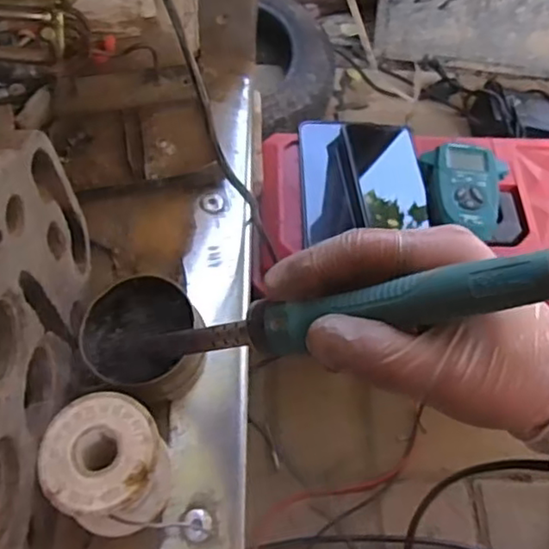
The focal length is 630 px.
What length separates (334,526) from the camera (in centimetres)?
61.6

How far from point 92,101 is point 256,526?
423mm

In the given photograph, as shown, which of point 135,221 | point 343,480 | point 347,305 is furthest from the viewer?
point 343,480

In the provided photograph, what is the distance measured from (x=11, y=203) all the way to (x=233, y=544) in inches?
8.08

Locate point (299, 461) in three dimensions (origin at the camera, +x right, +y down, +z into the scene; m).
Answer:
(0.024, 0.188, 0.654)

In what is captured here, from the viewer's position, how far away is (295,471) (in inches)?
25.59

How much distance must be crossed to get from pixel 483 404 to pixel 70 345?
0.676 ft

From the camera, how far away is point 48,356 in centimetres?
31.7

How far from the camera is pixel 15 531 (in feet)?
0.873

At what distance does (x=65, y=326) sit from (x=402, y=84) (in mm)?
730

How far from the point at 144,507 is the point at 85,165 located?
0.719ft

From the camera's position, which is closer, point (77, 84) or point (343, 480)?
point (77, 84)

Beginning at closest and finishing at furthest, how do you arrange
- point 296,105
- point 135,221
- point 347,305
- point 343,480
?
1. point 347,305
2. point 135,221
3. point 343,480
4. point 296,105

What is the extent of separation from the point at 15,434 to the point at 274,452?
0.417 m

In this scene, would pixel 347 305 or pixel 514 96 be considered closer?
pixel 347 305

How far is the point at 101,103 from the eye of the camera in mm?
428

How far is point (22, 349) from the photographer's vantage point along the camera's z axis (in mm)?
273

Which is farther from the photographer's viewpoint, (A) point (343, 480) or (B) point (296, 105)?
(B) point (296, 105)

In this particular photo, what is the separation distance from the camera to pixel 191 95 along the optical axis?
439 millimetres

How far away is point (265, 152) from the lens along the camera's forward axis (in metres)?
0.625

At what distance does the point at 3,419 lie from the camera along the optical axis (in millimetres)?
249

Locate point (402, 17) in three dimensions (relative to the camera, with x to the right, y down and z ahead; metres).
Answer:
(0.174, -0.353, 0.843)

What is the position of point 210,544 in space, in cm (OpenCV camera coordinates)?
(-3.3, 13.4, 32.4)
